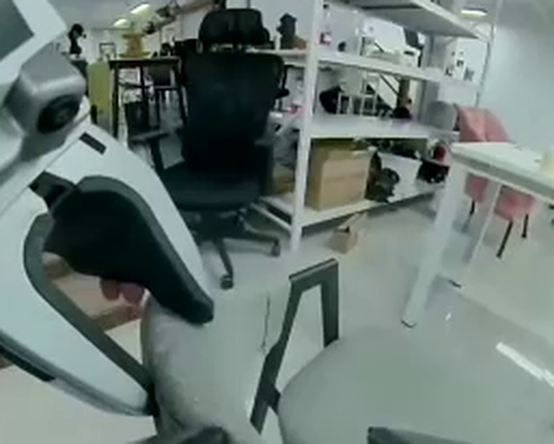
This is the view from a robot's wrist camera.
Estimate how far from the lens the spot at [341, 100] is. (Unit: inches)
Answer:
180.3in.
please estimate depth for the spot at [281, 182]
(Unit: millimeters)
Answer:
2069mm.
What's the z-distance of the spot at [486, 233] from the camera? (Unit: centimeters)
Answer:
223.5cm.
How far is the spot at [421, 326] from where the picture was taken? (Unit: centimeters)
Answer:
130.1cm.
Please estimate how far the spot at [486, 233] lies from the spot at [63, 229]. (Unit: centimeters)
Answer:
270.1cm.
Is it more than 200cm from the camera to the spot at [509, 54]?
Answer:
Yes.
